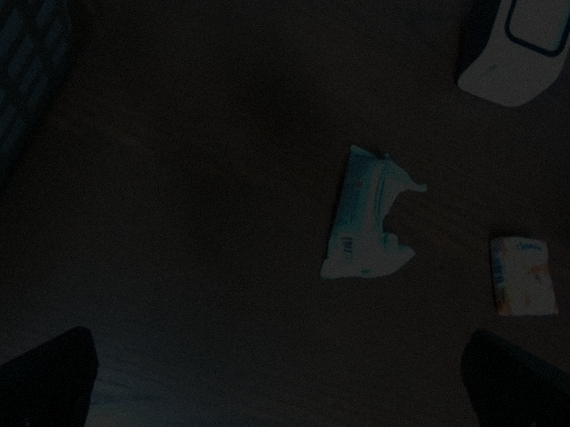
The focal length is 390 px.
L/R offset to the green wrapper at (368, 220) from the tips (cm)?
Right by 7.9 cm.
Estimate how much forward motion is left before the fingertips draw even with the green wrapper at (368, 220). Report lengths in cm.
Around 22.7 cm.
